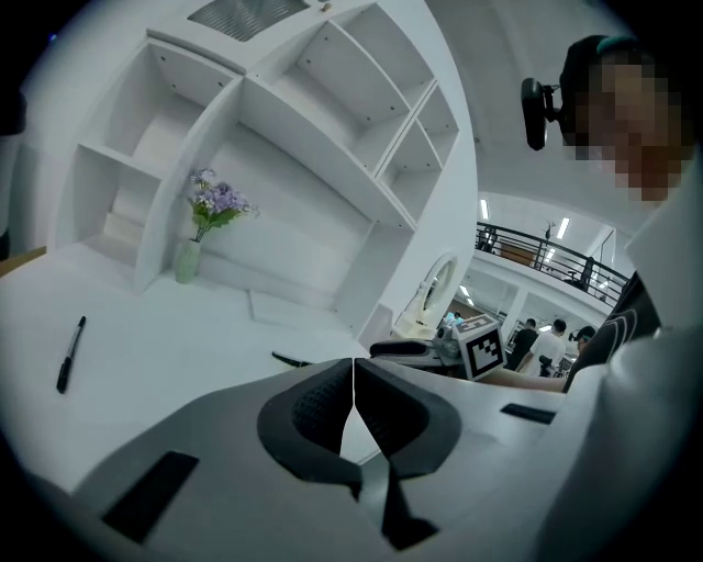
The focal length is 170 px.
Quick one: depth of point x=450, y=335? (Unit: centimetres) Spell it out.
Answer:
twenty-four centimetres
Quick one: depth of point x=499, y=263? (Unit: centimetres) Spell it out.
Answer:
three hundred sixty-three centimetres
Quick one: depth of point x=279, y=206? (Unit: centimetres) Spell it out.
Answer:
fifty-four centimetres
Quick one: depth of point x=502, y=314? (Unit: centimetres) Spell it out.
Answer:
four hundred sixty-one centimetres
